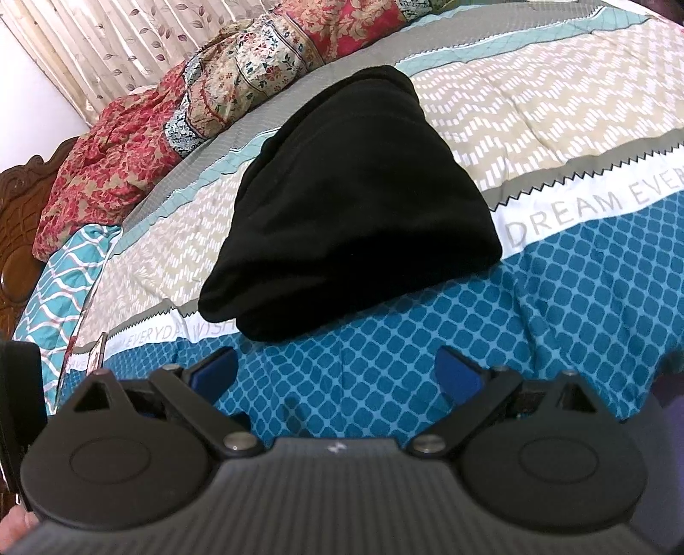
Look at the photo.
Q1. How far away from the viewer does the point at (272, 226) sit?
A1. around 0.192 metres

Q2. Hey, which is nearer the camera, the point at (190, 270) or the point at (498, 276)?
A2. the point at (498, 276)

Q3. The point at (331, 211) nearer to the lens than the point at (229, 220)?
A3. yes

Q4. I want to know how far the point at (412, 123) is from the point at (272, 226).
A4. around 0.113 metres

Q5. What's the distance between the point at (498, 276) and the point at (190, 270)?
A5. around 0.353 metres

